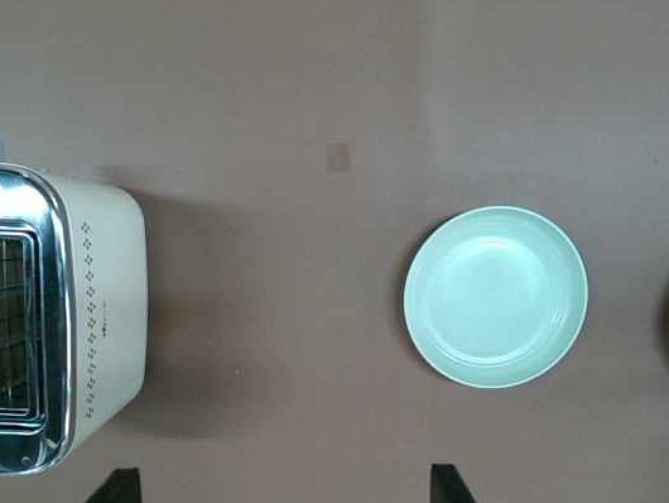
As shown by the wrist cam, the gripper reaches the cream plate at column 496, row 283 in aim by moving up.
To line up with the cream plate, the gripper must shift right.
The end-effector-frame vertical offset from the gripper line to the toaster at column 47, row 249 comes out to 8 centimetres up.
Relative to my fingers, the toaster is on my left.
